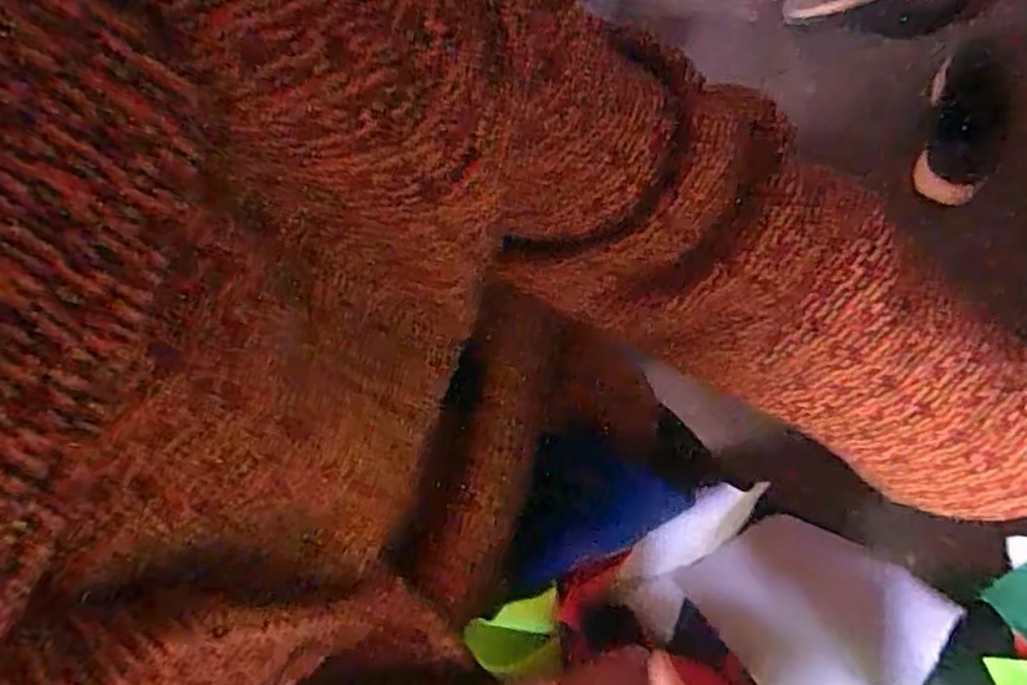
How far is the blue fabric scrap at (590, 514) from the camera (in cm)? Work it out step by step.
Opposite edges: (507, 576), (693, 487)
True span ~ 10.9 cm
Span in pixels = sqrt((693 - 507)**2 + (576 - 487)**2) = 206 px
Focal length ~ 710 px
Depth = focal length * true span / span in pixels = 710 * 10.9 / 206 = 37.6 cm
